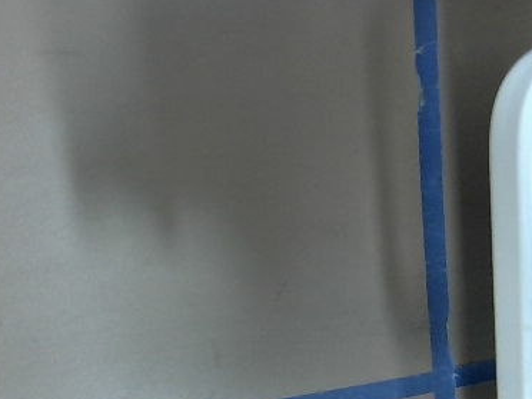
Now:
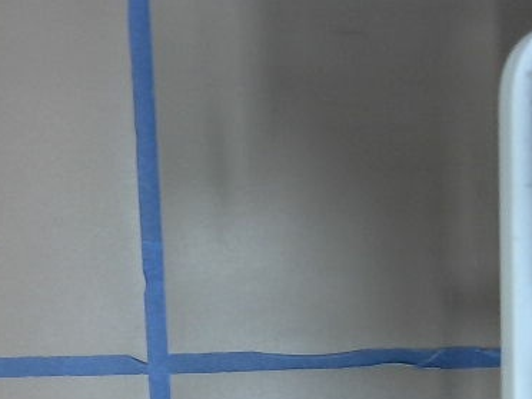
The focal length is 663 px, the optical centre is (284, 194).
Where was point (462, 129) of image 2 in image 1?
[211, 159]
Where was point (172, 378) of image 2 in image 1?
out of view
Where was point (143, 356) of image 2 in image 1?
out of view
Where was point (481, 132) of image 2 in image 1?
[233, 161]
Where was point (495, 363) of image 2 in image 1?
out of view
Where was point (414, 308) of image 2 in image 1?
[174, 368]
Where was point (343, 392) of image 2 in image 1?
out of view
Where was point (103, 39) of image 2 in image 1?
out of view
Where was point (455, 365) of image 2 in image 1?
out of view
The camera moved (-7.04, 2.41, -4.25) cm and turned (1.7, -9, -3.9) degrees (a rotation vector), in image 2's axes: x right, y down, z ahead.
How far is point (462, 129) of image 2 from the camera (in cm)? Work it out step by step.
In image 1: (211, 159)
Lens distortion: small
Without the rotation = (211, 159) rotated by (-1.7, 9, 3.9) degrees = (317, 178)
Parallax in x = 317 − 462 = -145 px
Pixels from centre = 317 − 284 = 33 px
Depth = (focal length × move right − pixels from centre × move ahead) / parallax = (663 × (-7.04) − 33 × (-4.25)) / (-145) = (-4667.52 − (-140.25)) / (-145) = -4527.27 / (-145) = 31.2 cm
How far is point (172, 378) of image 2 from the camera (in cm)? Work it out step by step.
In image 1: out of view, so can't triangulate
Depth ≈ 32.3 cm
